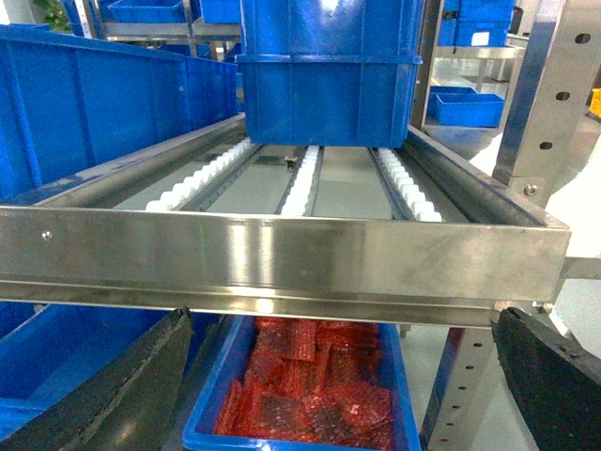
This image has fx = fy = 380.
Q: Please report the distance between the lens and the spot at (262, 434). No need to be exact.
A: It's roughly 70 centimeters from the lens.
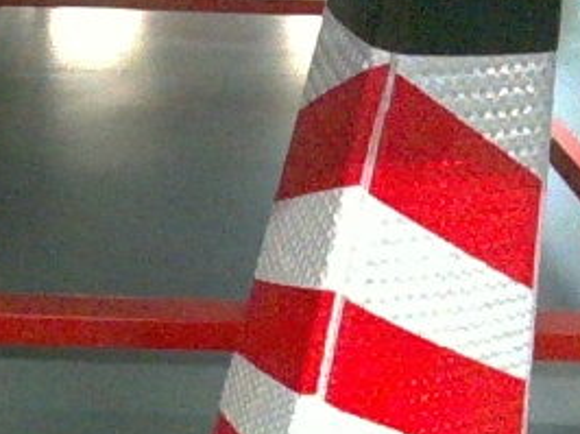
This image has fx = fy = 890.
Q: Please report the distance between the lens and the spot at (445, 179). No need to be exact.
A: It's roughly 50 centimeters from the lens.
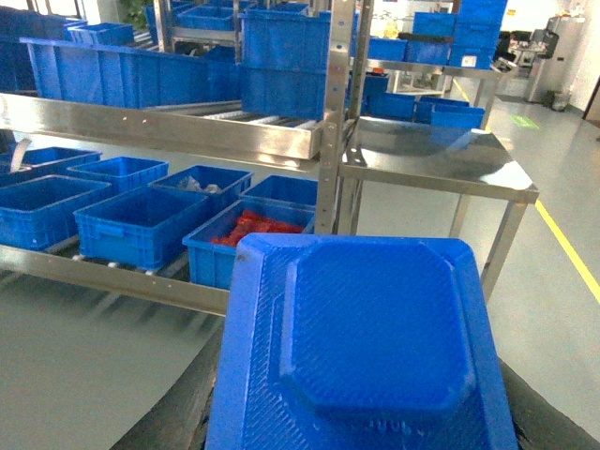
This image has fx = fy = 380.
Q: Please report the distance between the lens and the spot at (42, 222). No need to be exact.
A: It's roughly 134 centimeters from the lens.
